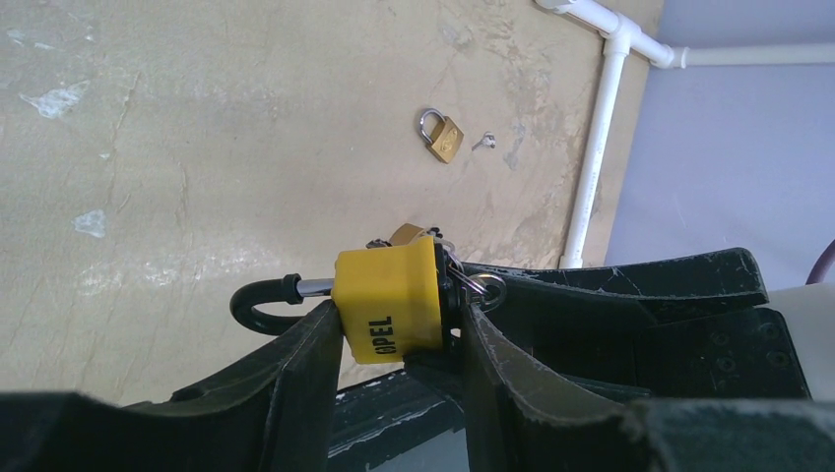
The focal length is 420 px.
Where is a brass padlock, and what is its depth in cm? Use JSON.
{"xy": [444, 140], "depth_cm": 41.9}
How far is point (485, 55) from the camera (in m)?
0.45
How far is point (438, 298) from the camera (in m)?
0.14
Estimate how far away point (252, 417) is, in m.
0.07
